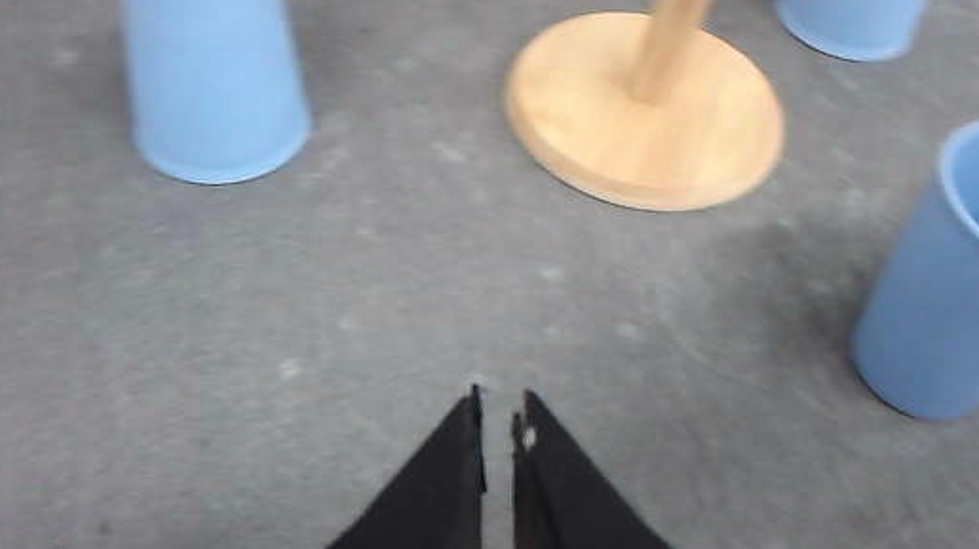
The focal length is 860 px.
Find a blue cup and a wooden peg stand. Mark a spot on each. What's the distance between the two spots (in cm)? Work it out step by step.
Blue cup: pixel (213, 75), depth: about 37.7 cm
Wooden peg stand: pixel (635, 105), depth: about 46.3 cm
Difference across the image: about 19.8 cm
Depth difference = 46.3 - 37.7 = 8.6 cm
Straight-line distance = sqrt(difference across the image^2 + depth difference^2) = sqrt(19.8^2 + 8.6^2) = 21.6 cm
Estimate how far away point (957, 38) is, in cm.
55.7
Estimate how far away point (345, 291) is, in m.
0.382
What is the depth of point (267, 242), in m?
0.396
